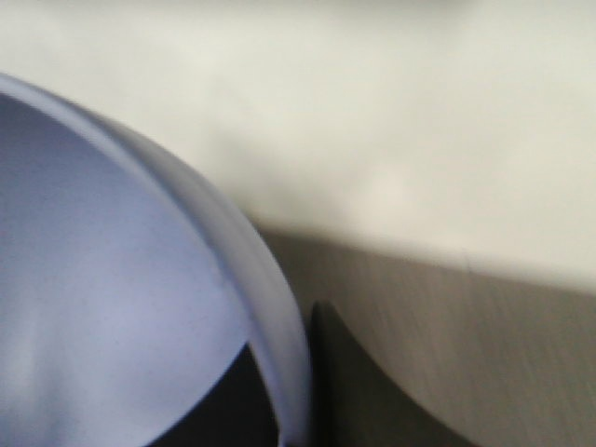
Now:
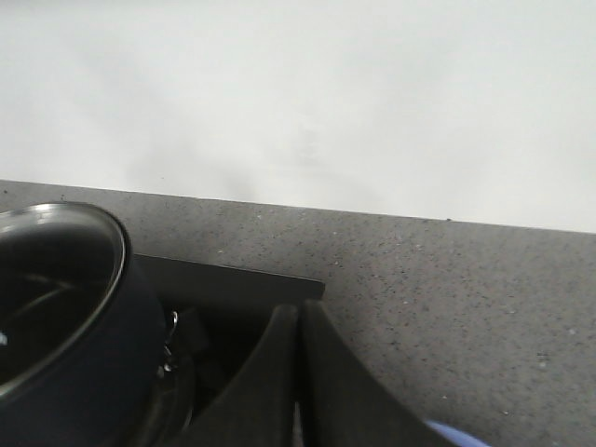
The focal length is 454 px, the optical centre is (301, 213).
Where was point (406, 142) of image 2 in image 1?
[425, 170]
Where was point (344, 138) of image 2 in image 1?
[356, 158]
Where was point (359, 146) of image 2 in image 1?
[372, 168]
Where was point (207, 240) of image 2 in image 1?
hidden
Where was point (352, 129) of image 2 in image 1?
[366, 150]
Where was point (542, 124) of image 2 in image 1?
[581, 168]
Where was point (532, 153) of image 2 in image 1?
[564, 196]
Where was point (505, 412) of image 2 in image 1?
out of view
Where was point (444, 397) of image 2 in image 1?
out of view
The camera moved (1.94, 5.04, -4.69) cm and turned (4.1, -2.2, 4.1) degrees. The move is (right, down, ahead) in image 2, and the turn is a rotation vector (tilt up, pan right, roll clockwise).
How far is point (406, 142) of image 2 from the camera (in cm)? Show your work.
Same point in image 1: (425, 170)
Lens distortion: small
Corrected for the turn = (425, 170) rotated by (-4.1, 2.2, -4.1) degrees = (441, 193)
Disparity in y = 193 − 142 = 51 px
Pixels from centre = 193 − 213 = -20 px
Depth = (focal length × move down − pixels from centre × move ahead) / disparity = (454 × 5.04 − (-20) × (-4.69)) / 51 = (2288.16 − 93.8) / 51 = 2194.36 / 51 = 43.0 cm
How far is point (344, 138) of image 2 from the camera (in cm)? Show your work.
Same point in image 1: (356, 158)
Lens distortion: small
Corrected for the turn = (356, 158) rotated by (-4.1, 2.2, -4.1) degrees = (370, 186)
Disparity in y = 186 − 138 = 48 px
Pixels from centre = 186 − 213 = -27 px
Depth = (focal length × move down − pixels from centre × move ahead) / disparity = (454 × 5.04 − (-27) × (-4.69)) / 48 = (2288.16 − 126.63) / 48 = 2161.53 / 48 = 45.0 cm
